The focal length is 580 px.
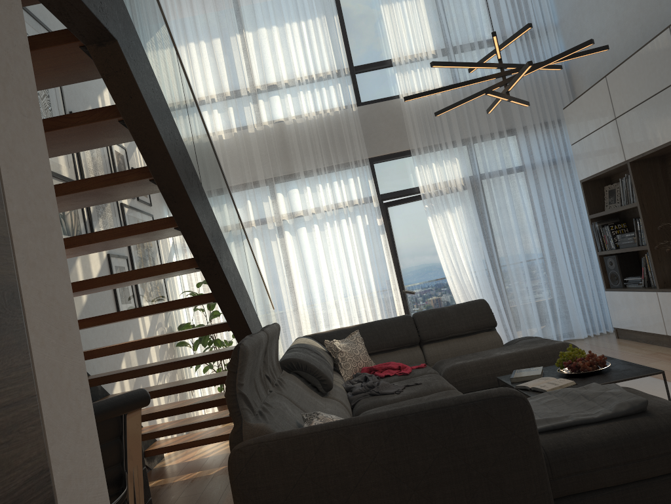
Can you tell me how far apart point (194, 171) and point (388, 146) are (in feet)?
14.3

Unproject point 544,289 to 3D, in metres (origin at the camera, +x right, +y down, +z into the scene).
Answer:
(2.30, 0.41, 6.39)

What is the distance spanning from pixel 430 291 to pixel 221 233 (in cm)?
429

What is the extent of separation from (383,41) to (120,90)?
5.47 meters

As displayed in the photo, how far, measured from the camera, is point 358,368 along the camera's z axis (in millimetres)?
4463

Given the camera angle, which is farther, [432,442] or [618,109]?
[618,109]

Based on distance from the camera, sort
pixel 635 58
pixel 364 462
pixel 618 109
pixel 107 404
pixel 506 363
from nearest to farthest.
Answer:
1. pixel 107 404
2. pixel 364 462
3. pixel 506 363
4. pixel 635 58
5. pixel 618 109

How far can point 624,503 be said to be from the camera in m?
2.06

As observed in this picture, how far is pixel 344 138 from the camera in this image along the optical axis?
21.8 ft

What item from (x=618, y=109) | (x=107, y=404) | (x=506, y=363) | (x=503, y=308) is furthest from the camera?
(x=503, y=308)

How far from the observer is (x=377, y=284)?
6427mm

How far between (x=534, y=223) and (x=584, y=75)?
1674 mm

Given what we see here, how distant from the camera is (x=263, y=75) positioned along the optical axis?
21.7 ft

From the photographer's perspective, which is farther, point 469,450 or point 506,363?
point 506,363

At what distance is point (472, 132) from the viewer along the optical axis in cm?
657

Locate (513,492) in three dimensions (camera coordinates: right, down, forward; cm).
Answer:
(60, 80, 194)

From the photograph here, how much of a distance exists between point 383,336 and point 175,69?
275 cm

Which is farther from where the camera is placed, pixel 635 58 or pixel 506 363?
pixel 635 58

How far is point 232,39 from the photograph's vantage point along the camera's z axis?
21.6 ft

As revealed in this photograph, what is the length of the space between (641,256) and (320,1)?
175 inches

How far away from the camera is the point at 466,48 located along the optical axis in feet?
21.6

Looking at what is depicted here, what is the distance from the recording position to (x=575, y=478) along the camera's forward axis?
2055 mm

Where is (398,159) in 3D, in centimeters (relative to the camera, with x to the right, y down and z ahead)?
(74, -108, 682)
